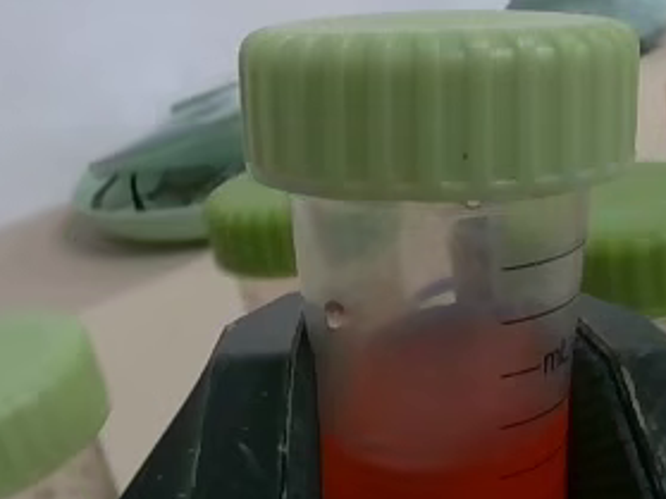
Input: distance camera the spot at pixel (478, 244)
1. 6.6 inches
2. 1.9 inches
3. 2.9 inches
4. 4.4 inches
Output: 3. 2.9 inches
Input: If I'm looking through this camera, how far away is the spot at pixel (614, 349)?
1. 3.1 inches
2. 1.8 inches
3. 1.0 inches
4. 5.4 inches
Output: 1. 3.1 inches
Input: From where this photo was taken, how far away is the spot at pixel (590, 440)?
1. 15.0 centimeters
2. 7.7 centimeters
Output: 2. 7.7 centimeters
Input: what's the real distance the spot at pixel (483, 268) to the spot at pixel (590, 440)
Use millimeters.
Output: 17 millimeters
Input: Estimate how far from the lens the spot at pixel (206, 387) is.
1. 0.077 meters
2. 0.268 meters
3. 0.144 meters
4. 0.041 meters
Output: 1. 0.077 meters
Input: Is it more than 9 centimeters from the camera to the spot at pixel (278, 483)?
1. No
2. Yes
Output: 1. No
